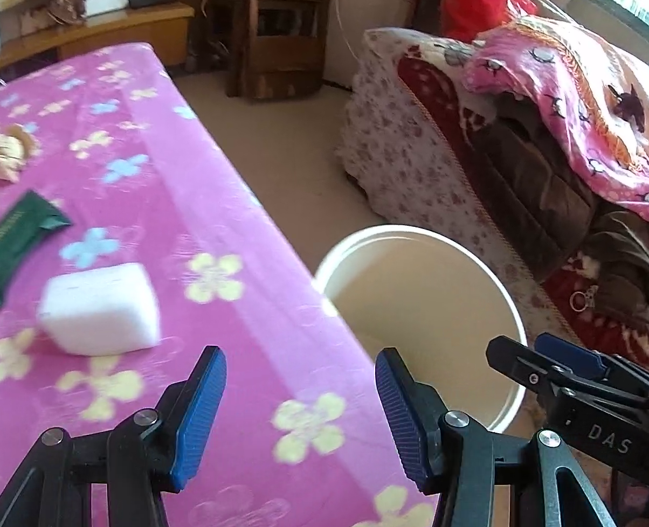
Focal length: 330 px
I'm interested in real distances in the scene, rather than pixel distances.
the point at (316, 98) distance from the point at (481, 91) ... 1.05 metres
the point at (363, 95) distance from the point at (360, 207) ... 0.33 metres
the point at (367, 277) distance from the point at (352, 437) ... 0.29 metres
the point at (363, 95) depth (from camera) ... 0.81 metres
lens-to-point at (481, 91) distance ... 0.50 metres
